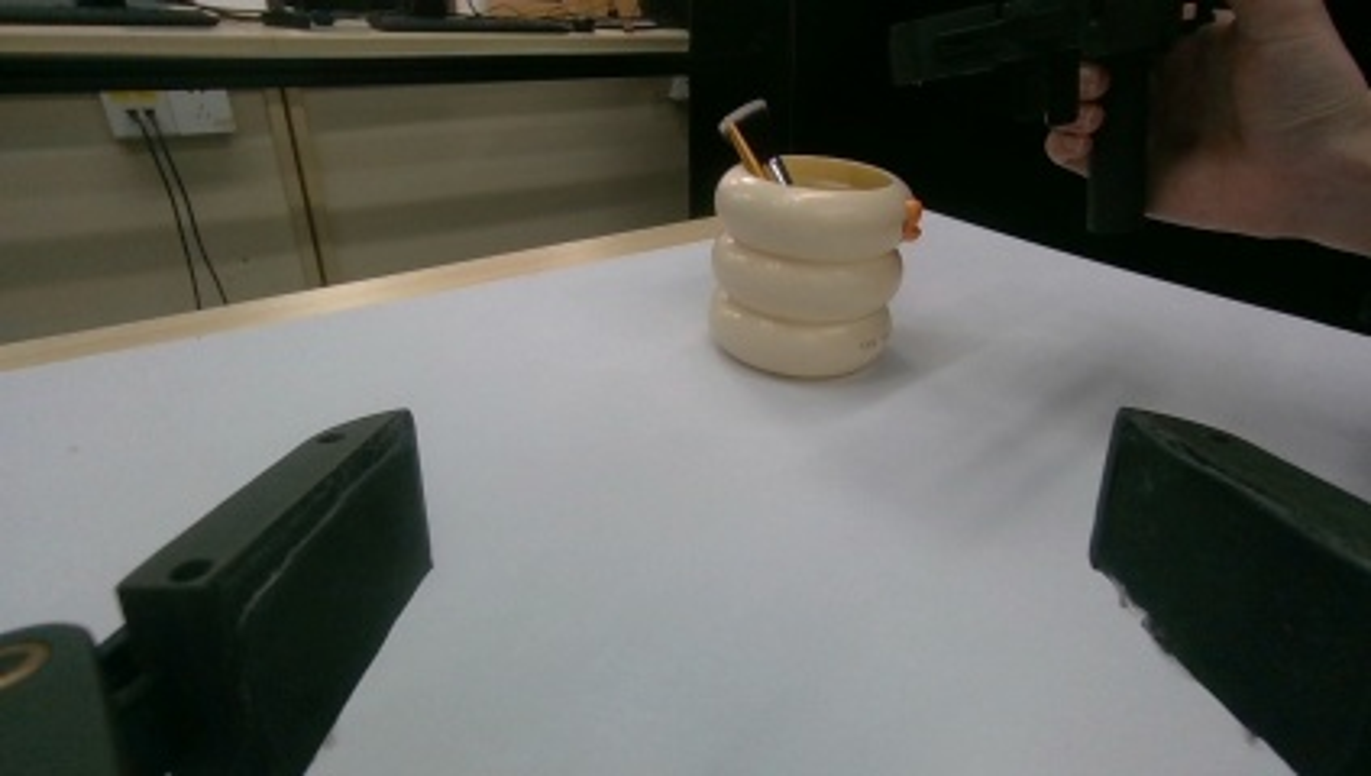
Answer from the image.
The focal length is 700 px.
Set the gripper width for the cream ribbed holder at x=806, y=247: how wide is it? Tell me briefly. -> Approximately 9.5cm.
If I'm looking through this camera, how far away is the brush at x=745, y=124? Tell me briefly. -> Roughly 38.4cm.
Say the depth of the cream ribbed holder at x=806, y=247. Tell me briefly. -> The camera is 33.4cm from the cream ribbed holder at x=806, y=247.
